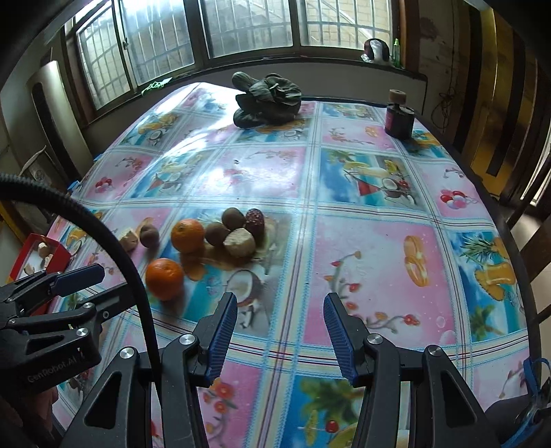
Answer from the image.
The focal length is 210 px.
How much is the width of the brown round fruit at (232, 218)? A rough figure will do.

2 cm

